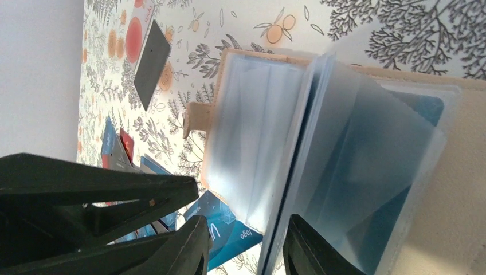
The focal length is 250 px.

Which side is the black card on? Left.
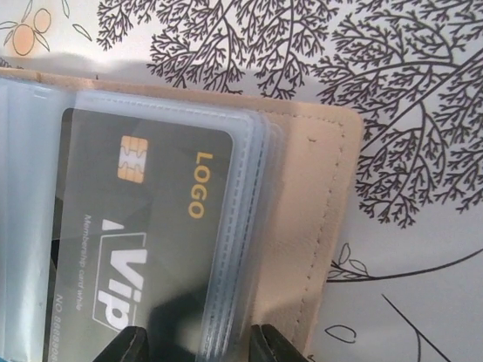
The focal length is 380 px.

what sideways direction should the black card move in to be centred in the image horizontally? Right.
